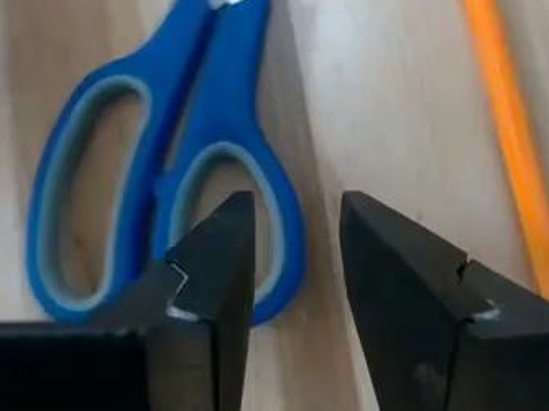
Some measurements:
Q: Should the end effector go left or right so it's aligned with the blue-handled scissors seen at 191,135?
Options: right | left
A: left
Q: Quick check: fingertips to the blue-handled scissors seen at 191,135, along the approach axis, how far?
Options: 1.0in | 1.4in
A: 1.4in
